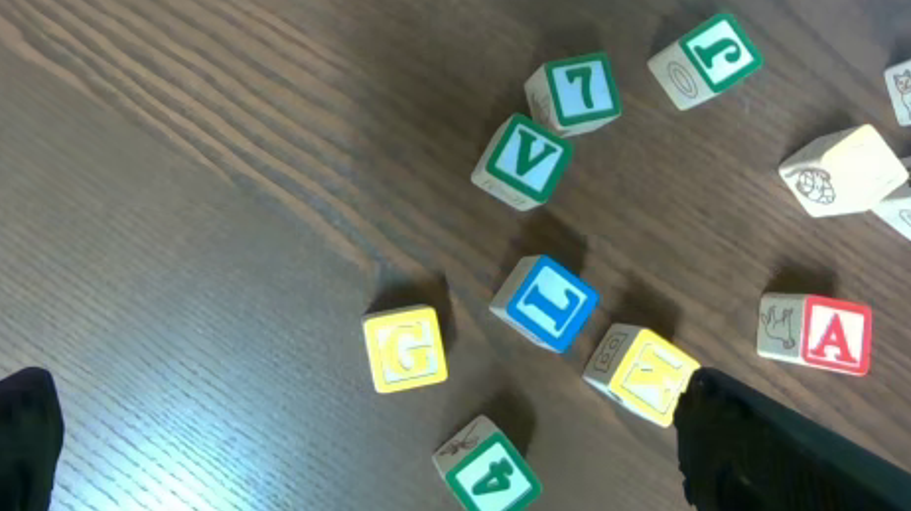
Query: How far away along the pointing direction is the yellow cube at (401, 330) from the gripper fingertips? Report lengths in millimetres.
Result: 138 mm.
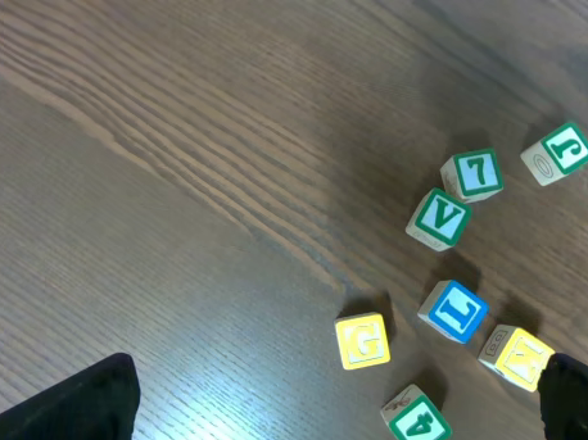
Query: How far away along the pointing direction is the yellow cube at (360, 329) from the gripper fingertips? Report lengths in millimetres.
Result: 138 mm.
